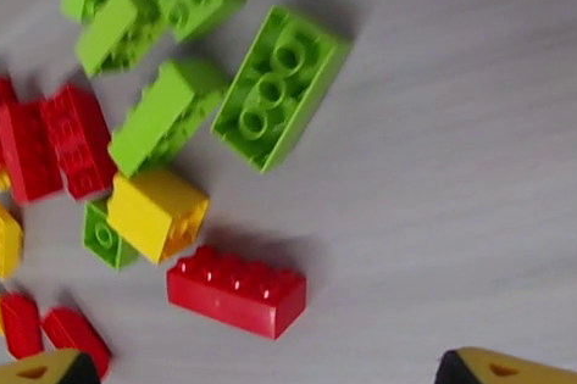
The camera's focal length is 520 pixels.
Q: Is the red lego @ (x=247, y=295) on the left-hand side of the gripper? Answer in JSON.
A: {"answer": true}
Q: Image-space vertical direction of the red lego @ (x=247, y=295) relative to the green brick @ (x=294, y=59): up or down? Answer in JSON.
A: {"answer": "down"}
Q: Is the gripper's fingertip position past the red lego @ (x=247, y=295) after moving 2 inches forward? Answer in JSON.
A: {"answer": false}
